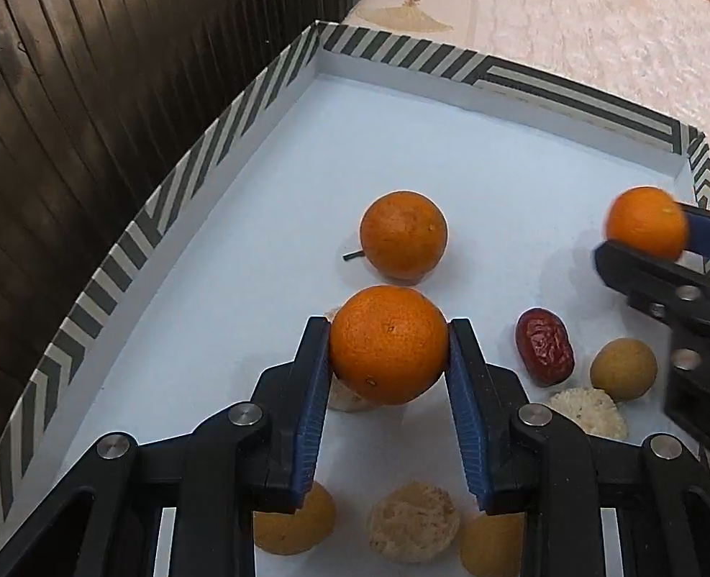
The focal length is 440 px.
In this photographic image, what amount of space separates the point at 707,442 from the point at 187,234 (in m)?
0.196

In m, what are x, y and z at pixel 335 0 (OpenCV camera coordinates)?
(-0.036, -0.432, 0.569)

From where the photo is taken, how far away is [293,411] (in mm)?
84

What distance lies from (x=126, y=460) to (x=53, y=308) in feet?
0.880

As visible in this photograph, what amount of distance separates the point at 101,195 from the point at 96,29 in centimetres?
12.2

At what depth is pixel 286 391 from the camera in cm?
9.0

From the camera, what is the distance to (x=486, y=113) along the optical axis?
0.720 feet

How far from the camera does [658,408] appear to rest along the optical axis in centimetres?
14.2

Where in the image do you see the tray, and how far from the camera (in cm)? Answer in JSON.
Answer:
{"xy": [220, 147], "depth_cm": 18.1}

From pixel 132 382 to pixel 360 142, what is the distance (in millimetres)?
154

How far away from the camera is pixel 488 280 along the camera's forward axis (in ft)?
0.570

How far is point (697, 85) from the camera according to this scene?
0.248 m

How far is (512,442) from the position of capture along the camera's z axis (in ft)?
0.248

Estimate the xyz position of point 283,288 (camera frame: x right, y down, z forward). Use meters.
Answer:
(-0.028, 0.000, 0.175)

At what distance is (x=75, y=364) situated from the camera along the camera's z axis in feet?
0.453

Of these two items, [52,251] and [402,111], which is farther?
[52,251]

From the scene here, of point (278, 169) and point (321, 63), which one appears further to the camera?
point (321, 63)

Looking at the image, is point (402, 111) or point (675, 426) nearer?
point (675, 426)
